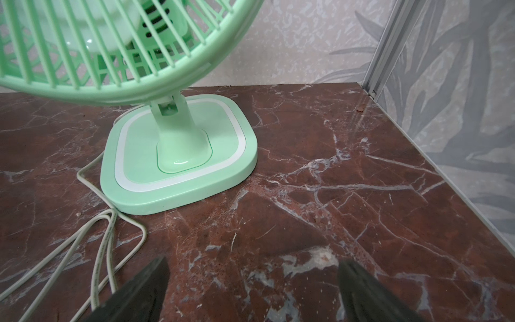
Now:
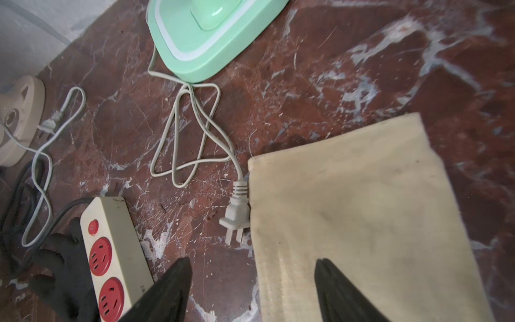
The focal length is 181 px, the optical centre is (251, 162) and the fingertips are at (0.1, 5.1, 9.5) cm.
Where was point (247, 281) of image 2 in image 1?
out of view
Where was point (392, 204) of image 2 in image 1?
out of view
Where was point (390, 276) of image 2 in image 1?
out of view
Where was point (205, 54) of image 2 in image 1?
[150, 193]
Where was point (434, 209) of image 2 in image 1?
out of view
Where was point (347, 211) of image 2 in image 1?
out of view
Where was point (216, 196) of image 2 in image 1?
out of view
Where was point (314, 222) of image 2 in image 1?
out of view
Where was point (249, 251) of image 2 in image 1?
out of view
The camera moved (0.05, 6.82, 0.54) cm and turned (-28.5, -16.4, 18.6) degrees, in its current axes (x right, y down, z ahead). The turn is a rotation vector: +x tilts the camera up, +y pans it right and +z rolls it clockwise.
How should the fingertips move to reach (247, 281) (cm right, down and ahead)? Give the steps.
Same point in image 1: out of view, so can't triangulate
Depth: about 16.1 cm
Right of the camera: about -0.4 cm
Down from the camera: about 9.9 cm
Offset = (right, down, depth) - fingertips = (-0.4, 9.9, 16.1) - (0.1, 5.1, 9.5) = (-0.5, 4.8, 6.6) cm
If I closed now, would that point be between the fingertips? no
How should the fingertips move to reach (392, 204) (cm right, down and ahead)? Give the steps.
Same point in image 1: out of view, so can't triangulate
Depth: about 11.9 cm
Right of the camera: about 9.3 cm
Down from the camera: about 2.6 cm
Offset = (right, down, depth) - fingertips = (9.3, 2.6, 11.9) - (0.1, 5.1, 9.5) = (9.2, -2.5, 2.4) cm
If I closed now, would that point be between the fingertips? no
